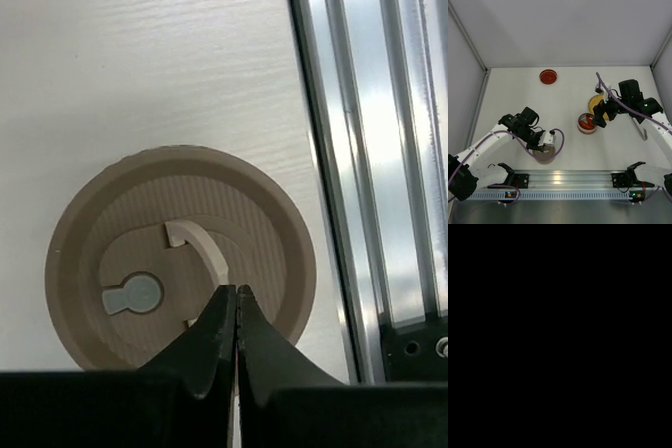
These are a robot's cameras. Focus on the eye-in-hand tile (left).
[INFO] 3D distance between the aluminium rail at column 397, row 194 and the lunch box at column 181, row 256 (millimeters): 140
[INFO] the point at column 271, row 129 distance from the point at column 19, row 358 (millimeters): 190
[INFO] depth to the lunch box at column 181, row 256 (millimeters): 186
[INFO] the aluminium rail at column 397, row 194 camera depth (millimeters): 255
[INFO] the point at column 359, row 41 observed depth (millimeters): 242
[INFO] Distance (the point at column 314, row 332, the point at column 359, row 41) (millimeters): 166
